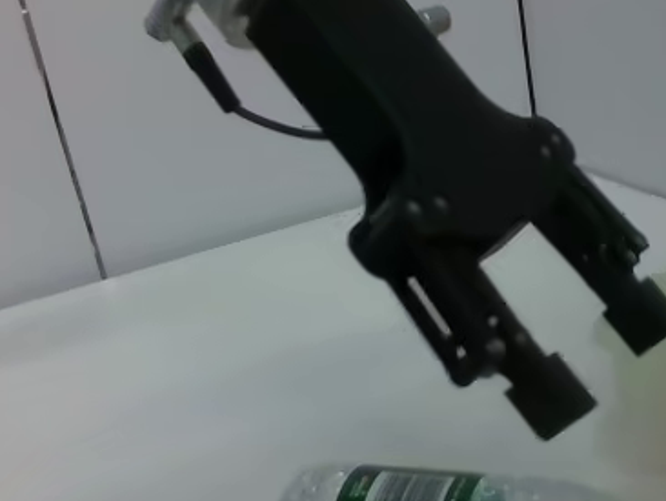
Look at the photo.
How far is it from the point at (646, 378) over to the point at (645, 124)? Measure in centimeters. 37.2 cm
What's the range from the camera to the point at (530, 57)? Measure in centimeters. 98.3 cm
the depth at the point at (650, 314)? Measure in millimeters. 378 mm
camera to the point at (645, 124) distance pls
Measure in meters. 0.844 m
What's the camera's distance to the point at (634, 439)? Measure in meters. 0.531 m
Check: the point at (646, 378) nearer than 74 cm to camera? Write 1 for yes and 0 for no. 1
